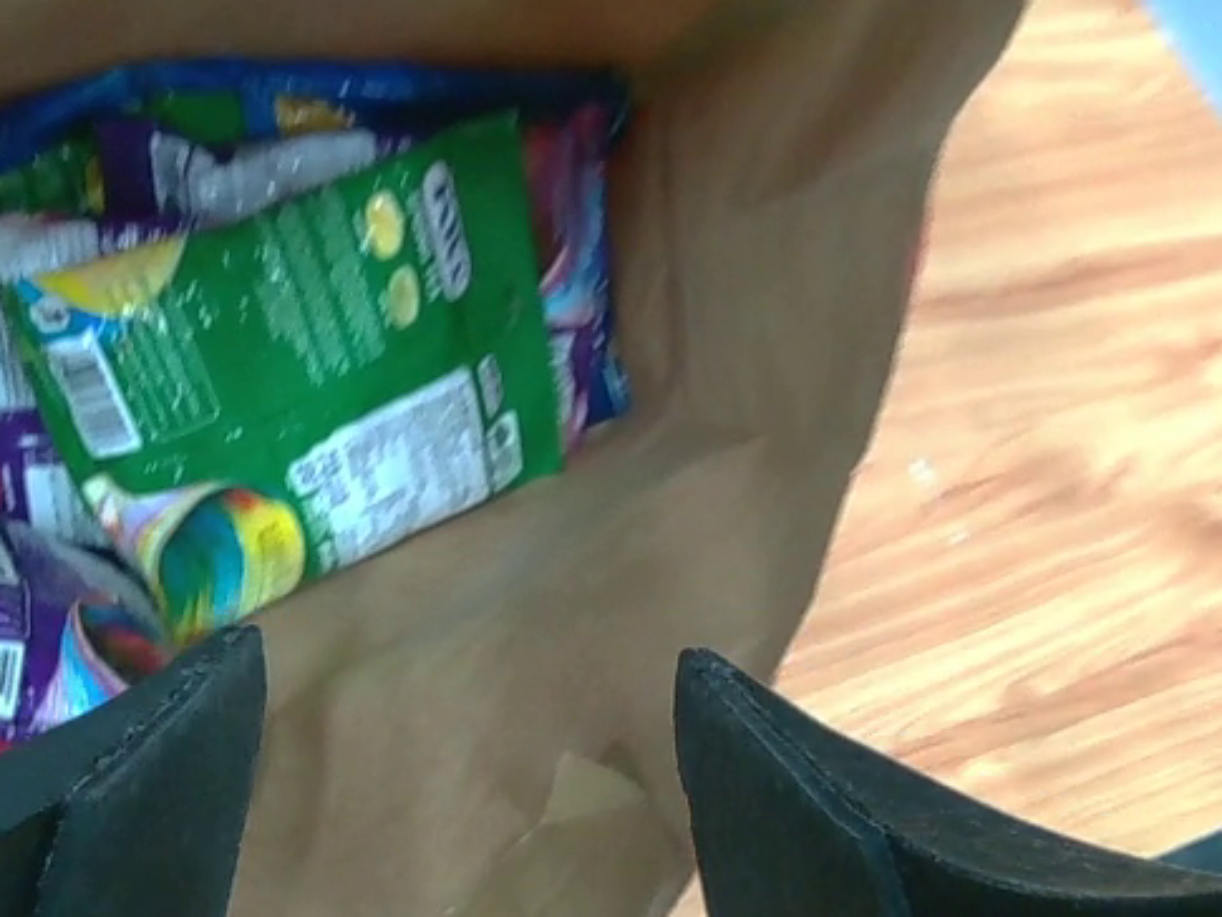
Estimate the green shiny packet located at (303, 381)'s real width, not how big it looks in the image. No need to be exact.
17 cm
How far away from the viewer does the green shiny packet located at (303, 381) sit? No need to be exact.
31 cm
